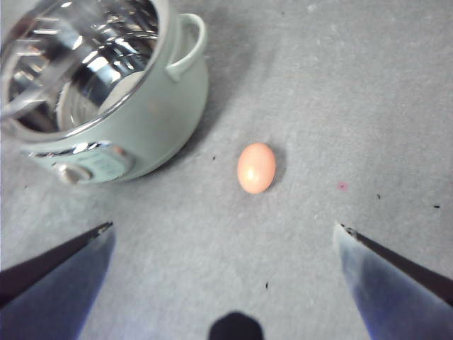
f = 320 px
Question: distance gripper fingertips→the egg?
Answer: ~0.213 meters

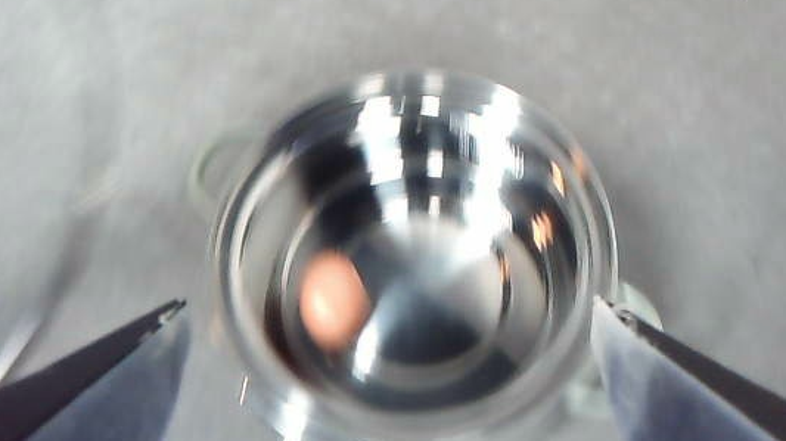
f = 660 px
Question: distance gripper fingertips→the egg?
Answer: ~0.314 meters

